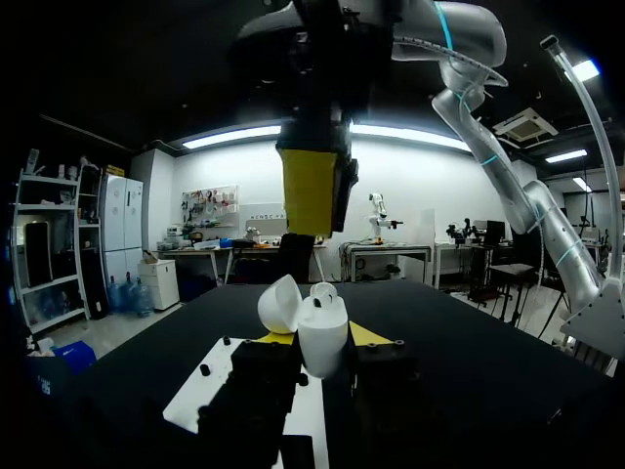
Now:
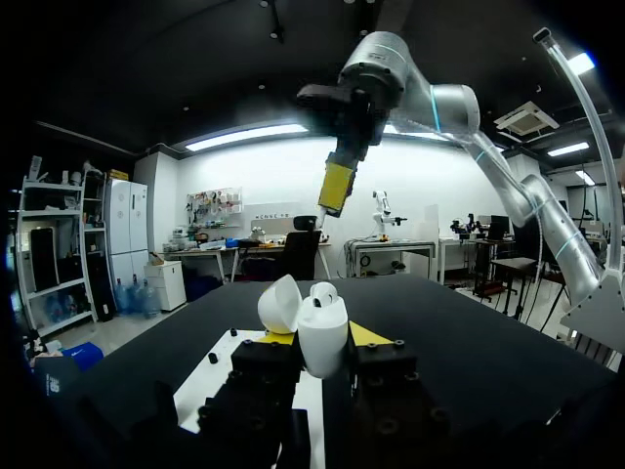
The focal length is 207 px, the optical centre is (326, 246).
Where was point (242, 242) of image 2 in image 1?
[237, 242]
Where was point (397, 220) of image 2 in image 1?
[393, 223]
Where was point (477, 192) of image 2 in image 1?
[474, 197]
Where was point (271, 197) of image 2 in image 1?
[267, 198]
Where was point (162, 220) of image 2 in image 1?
[157, 218]
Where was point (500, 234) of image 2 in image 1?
[496, 240]
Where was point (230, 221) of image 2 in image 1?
[225, 220]
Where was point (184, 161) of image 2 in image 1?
[180, 159]
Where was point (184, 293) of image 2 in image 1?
[177, 293]
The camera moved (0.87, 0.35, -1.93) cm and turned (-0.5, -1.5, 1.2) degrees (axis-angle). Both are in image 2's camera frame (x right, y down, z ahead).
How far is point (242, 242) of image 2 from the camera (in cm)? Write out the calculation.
Match in image 1: (237, 242)
Lens distortion: too large to triangulate
Depth ≈ 246.6 cm
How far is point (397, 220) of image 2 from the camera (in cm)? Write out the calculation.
Match in image 1: (393, 223)
Lens distortion: small
Corrected for the turn = (393, 223) rotated by (0.5, 1.5, -1.2) degrees = (399, 219)
Disparity in x = 399 − 397 = 2 px, too small to triangulate
Depth ≈ 260.2 cm
